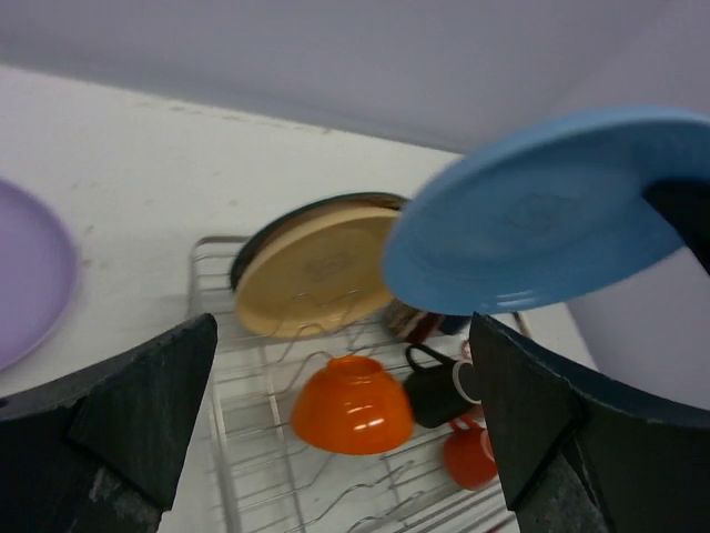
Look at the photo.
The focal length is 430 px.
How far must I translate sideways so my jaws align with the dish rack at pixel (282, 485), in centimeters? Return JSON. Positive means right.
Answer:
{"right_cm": -7}
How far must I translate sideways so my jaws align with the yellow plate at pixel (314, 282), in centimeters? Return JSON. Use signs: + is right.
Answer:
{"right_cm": -4}
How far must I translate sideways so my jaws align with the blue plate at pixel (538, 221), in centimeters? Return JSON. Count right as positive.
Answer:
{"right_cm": 12}
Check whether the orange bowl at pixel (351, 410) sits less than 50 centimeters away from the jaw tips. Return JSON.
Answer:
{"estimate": true}
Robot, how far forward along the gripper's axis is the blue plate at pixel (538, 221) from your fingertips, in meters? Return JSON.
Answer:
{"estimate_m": 0.13}
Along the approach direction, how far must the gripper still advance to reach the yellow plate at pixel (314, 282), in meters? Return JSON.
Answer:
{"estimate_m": 0.20}
